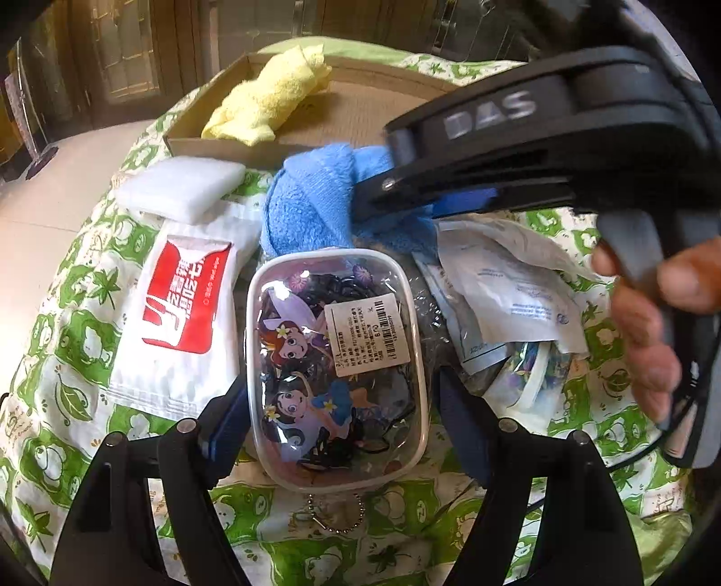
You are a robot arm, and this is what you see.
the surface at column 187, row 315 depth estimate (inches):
5.0
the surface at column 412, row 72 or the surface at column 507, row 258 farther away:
surface at column 412, row 72
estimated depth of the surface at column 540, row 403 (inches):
5.9
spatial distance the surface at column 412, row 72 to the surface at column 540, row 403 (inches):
15.9
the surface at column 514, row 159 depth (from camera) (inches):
2.1
